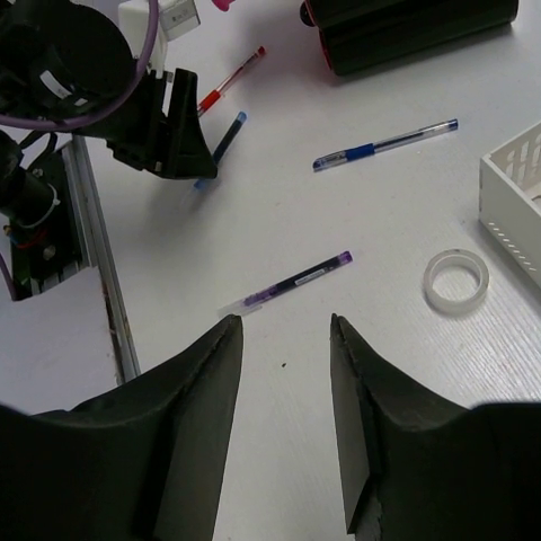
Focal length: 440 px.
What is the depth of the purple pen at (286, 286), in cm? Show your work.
True size ≈ 13.9 cm
Edges: (222, 316), (352, 257)
Size in pixels = sqrt((352 - 222)^2 + (316 - 257)^2) = 143 px
Depth = focal length * true size / size in pixels = 440 * 13.9 / 143 = 42.8 cm
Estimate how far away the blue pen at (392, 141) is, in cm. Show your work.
True size ≈ 14.9 cm
Edges: (313, 165), (457, 123)
Size in pixels = sqrt((457 - 313)^2 + (165 - 123)^2) = 150 px
Depth = focal length * true size / size in pixels = 440 * 14.9 / 150 = 43.7 cm
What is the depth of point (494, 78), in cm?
44.2
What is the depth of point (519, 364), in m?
0.33
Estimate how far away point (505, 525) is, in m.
0.03
